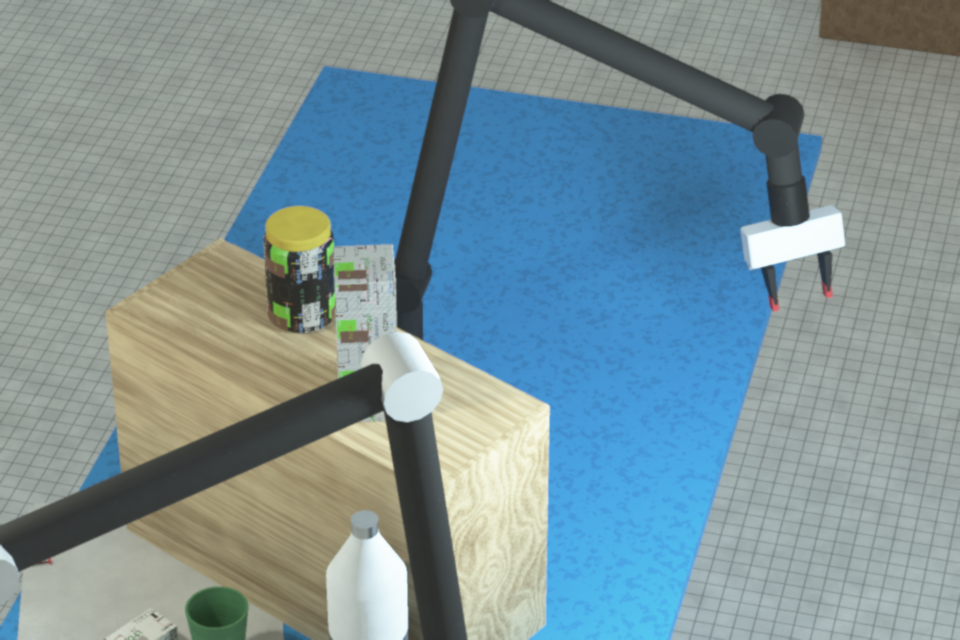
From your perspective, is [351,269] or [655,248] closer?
[351,269]

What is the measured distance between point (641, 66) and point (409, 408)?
76.7 cm

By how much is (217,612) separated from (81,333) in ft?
6.050

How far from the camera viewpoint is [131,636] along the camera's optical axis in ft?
11.159

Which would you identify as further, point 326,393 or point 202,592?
point 202,592

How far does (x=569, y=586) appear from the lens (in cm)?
352.9

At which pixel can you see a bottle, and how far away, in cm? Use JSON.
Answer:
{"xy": [366, 586], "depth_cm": 316.3}

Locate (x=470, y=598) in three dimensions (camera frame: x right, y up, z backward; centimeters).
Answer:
(-1.1, -31.5, -330.5)

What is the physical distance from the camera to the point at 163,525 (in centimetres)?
355.2

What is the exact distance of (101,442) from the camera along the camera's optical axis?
4.932 meters

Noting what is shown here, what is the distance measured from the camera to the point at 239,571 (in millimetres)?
3488

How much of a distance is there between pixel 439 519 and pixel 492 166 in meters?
1.315

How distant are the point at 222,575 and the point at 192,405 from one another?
0.248 m

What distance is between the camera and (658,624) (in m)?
3.475

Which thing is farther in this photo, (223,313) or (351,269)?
(223,313)

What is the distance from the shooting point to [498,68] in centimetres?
588.0

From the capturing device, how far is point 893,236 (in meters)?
5.411

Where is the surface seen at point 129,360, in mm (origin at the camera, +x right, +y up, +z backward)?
(-411, -48, -3427)
